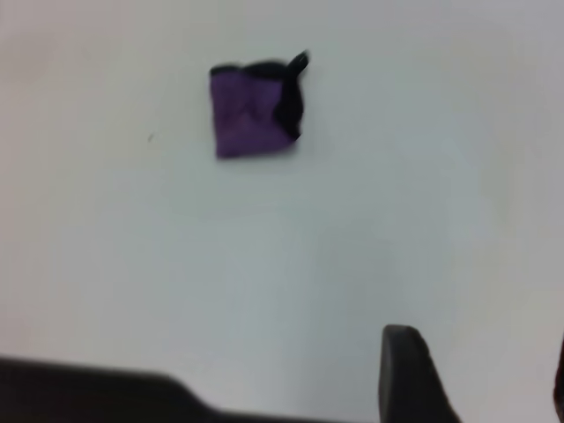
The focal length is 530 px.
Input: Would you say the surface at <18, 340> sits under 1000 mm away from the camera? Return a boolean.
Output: true
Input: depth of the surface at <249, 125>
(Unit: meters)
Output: Measured from the camera, the surface at <249, 125> is 0.564 m away.
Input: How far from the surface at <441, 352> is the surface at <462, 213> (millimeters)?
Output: The surface at <462, 213> and the surface at <441, 352> are 145 mm apart.
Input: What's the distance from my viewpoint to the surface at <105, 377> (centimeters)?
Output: The estimated depth of the surface at <105, 377> from the camera is 45.8 cm.
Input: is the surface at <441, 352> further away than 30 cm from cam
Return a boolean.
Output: true
